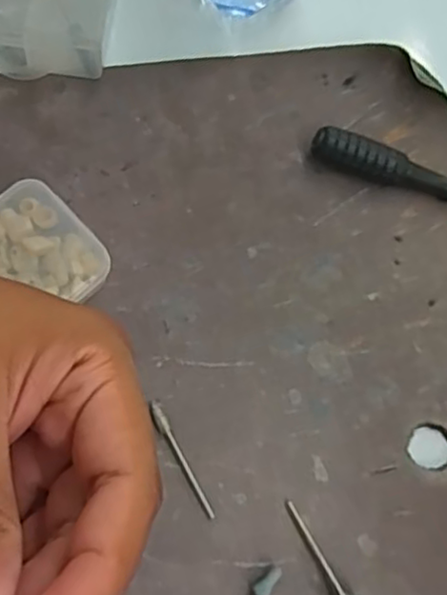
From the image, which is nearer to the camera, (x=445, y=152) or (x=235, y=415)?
(x=235, y=415)

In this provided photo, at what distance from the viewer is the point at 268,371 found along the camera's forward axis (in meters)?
0.28

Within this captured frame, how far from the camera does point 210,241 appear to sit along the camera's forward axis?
0.966ft

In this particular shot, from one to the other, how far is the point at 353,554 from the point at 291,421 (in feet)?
0.17

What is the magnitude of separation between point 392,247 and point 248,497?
0.408ft

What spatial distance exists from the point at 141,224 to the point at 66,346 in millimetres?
128

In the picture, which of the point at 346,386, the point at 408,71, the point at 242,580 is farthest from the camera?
the point at 408,71

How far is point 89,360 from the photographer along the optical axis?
0.17 m

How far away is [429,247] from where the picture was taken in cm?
30.9

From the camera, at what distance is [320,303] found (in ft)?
0.97

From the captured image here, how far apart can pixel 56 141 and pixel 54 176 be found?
0.061 ft

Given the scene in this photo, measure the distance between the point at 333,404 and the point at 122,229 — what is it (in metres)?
0.11

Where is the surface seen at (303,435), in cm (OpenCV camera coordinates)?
(3.0, 5.3, 27.9)

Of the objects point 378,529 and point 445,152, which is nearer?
point 378,529

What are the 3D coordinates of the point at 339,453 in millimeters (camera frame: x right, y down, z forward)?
(43, 59, 279)

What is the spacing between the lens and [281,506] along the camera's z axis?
0.888 ft

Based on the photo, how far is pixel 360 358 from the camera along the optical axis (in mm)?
291

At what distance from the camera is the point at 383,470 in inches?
11.05

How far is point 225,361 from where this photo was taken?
0.28 meters

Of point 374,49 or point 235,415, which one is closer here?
point 235,415

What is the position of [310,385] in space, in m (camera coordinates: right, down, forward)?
(0.034, 0.034, 0.285)

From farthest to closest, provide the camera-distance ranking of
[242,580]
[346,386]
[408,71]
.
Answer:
[408,71], [346,386], [242,580]

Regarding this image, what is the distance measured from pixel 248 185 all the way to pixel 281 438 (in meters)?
0.11
